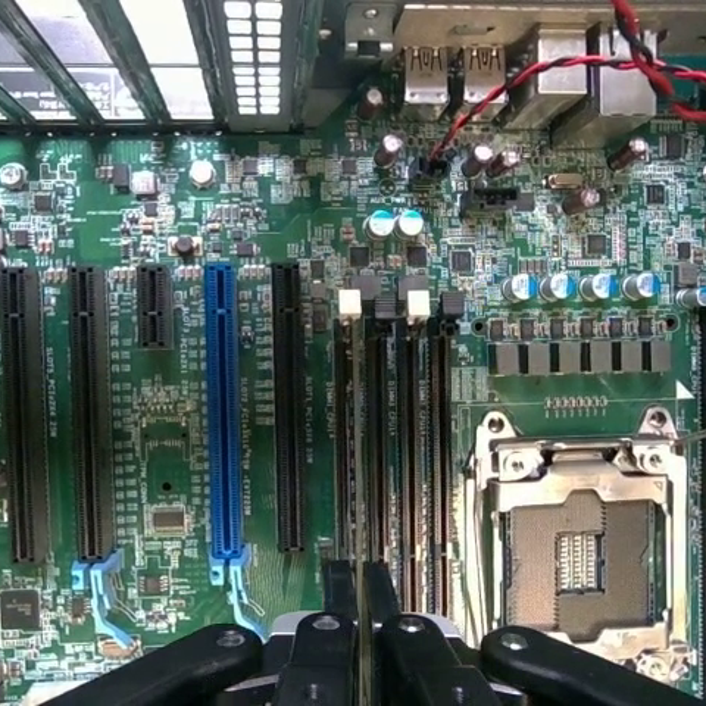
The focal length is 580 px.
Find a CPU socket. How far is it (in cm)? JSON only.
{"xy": [575, 552], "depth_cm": 19.1}
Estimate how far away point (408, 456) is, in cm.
18.6
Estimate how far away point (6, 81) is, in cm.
14.8
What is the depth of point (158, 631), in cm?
18.5
